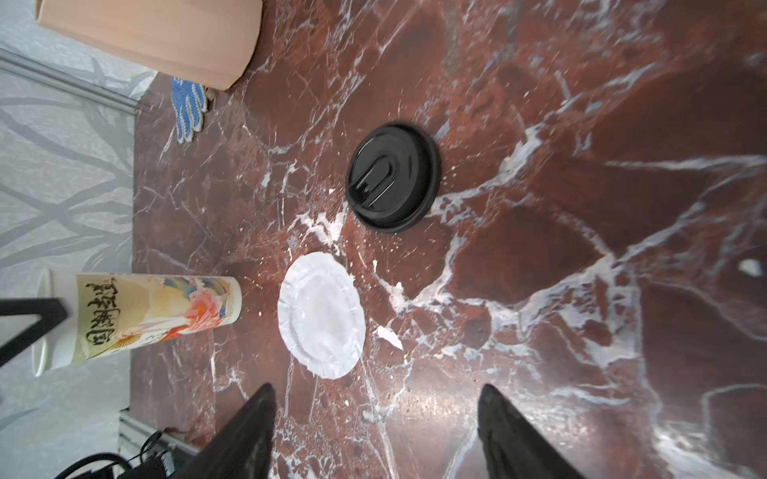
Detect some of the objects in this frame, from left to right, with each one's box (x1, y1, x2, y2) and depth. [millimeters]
- floral paper cup: [32, 270, 242, 376]; 251 mm
- cardboard box: [36, 0, 262, 90]; 334 mm
- blue white glove: [171, 77, 207, 143]; 488 mm
- white paper lid: [278, 252, 366, 379]; 268 mm
- black plastic cup lid: [346, 122, 440, 233]; 216 mm

